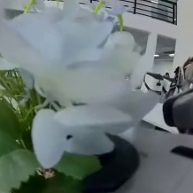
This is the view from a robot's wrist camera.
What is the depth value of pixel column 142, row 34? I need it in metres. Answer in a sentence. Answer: The distance from the camera to pixel column 142, row 34 is 4.635 m.
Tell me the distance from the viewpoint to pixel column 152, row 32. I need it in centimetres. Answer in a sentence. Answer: Along the camera's viewing axis, pixel column 152, row 32 is 442.8 cm out.
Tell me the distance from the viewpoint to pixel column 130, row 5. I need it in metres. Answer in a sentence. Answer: Seen from the camera, pixel column 130, row 5 lies at a depth of 4.179 m.
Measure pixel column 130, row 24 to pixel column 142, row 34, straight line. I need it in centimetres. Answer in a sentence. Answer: The vector from pixel column 130, row 24 to pixel column 142, row 34 has a length of 63.4 cm.
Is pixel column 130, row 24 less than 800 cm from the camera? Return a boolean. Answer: true
